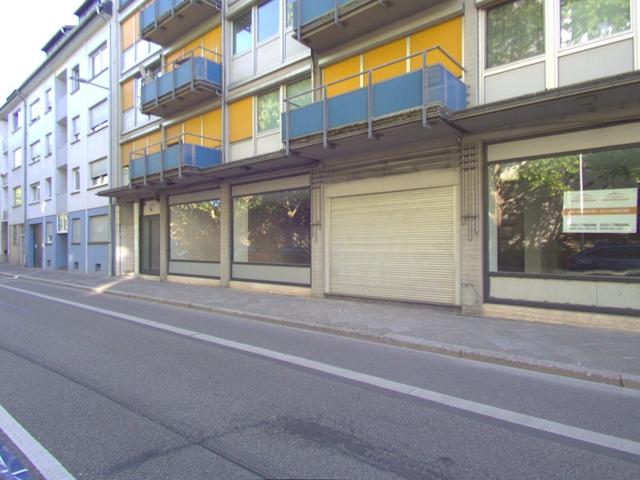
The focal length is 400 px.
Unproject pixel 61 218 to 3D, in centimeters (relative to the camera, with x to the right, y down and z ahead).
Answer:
(-1537, -124, 2315)

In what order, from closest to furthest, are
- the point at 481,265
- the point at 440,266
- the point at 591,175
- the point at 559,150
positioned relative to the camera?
the point at 559,150 → the point at 481,265 → the point at 440,266 → the point at 591,175

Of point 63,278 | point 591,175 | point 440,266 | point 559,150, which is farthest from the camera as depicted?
point 63,278

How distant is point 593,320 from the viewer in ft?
22.6

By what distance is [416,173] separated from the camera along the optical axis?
29.1ft

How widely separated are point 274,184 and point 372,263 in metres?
3.99

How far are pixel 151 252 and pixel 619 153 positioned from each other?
15426 millimetres

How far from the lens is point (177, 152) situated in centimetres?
1237

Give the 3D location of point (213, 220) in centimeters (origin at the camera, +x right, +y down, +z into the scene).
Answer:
(-466, -83, 1725)

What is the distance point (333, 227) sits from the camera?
407 inches

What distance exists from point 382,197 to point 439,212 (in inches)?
56.9

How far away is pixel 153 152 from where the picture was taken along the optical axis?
1631cm

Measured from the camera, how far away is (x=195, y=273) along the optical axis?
14.2 meters

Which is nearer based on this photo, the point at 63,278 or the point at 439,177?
the point at 439,177

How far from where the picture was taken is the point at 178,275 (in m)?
14.9

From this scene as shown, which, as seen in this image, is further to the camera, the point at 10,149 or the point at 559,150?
the point at 10,149

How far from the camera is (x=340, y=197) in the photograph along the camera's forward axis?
33.5 ft

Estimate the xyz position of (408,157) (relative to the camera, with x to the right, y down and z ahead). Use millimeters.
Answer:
(1967, -1789, 8962)

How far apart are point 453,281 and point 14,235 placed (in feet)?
115

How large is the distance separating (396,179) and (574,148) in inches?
133

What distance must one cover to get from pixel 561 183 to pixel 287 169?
29.5ft

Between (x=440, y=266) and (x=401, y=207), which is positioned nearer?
(x=440, y=266)

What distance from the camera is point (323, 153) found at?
9.63 metres
